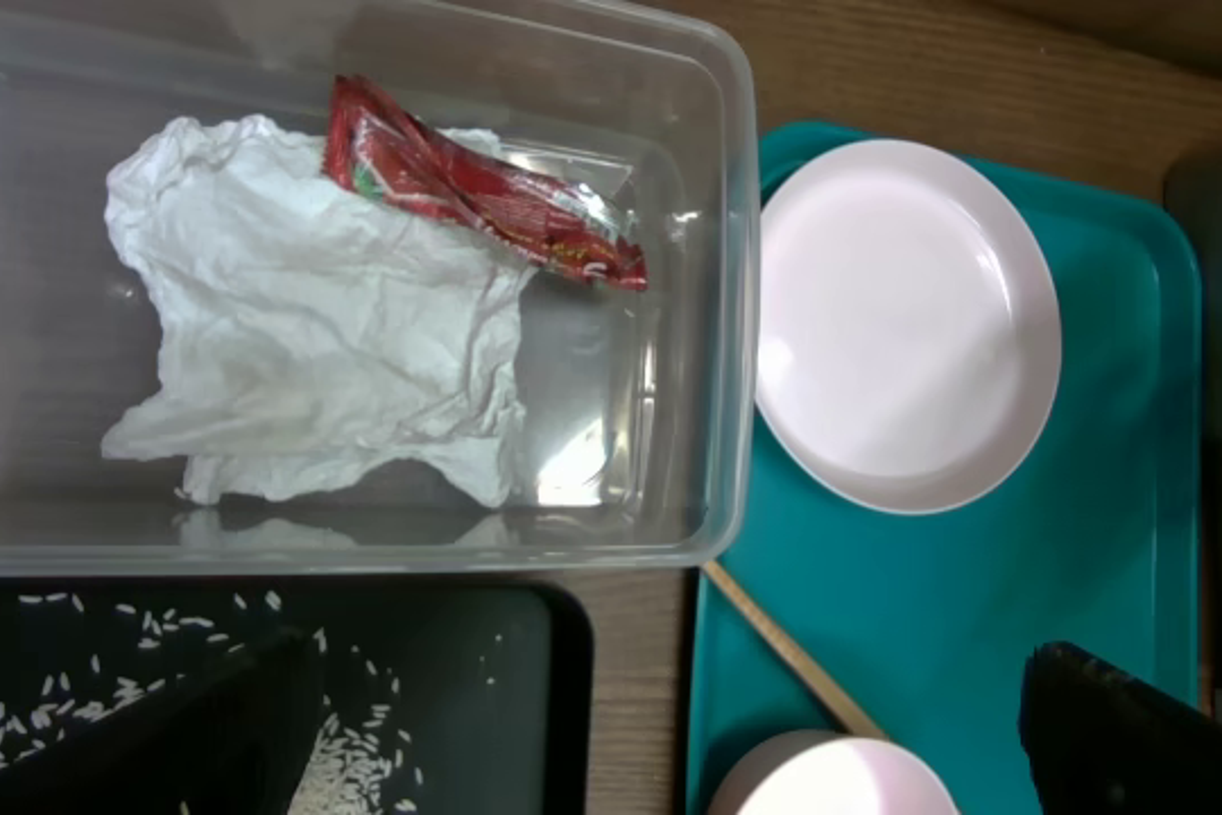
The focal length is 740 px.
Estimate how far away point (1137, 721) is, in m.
0.073
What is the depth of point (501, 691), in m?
0.313
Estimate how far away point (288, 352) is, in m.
0.274
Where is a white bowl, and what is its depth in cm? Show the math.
Position in the image: (910, 306)
Edges: (903, 513), (917, 146)
Size in pixels = sqrt((917 - 903)^2 + (513 - 146)^2) = 367 px
Real size: about 18.8 cm
Depth = focal length * real size / size in pixels = 740 * 18.8 / 367 = 37.9 cm
